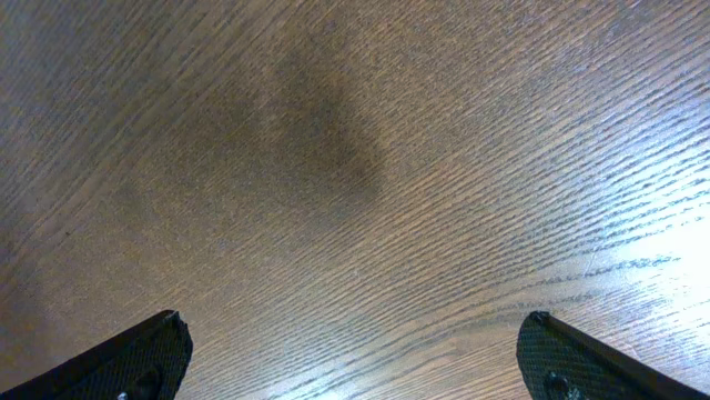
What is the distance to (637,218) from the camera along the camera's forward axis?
5.50 inches

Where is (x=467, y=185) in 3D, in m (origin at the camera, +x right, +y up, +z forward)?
(0.049, 0.006, 0.151)

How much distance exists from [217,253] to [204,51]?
0.099 m

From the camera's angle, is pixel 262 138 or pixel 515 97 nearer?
pixel 515 97

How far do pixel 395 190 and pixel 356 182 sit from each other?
18 millimetres

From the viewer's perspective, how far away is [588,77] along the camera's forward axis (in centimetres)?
12.9

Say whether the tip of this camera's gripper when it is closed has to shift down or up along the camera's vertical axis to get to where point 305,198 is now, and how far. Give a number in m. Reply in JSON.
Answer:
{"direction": "up", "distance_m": 0.035}

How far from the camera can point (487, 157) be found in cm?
14.5

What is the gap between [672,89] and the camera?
12.5 cm

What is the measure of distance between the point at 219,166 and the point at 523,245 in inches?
5.64

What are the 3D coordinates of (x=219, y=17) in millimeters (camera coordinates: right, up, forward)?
(-56, 77, 152)

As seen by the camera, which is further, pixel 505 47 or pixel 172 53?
pixel 172 53

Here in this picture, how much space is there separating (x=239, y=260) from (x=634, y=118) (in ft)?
0.598

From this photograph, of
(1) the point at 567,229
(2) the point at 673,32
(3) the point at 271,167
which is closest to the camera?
(2) the point at 673,32

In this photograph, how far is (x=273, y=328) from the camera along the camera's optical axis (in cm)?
19.6

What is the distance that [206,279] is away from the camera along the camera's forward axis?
0.196 metres

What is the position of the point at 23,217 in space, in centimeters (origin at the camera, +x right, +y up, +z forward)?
(-19.8, -1.1, 21.5)

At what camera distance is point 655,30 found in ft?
0.397

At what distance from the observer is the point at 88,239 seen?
0.208m

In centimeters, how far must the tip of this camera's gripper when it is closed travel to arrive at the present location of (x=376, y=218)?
7.5

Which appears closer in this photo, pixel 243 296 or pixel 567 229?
pixel 567 229

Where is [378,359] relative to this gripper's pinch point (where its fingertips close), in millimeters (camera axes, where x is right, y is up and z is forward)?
(14, -49, 92)

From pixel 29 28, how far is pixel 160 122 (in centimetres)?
8.0

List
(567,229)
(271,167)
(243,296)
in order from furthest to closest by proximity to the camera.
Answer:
1. (243,296)
2. (271,167)
3. (567,229)

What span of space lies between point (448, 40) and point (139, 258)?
0.641ft

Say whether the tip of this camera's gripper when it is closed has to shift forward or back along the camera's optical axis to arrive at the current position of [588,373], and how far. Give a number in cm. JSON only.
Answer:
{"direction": "back", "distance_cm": 2.6}

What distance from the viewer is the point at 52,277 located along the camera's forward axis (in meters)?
0.225
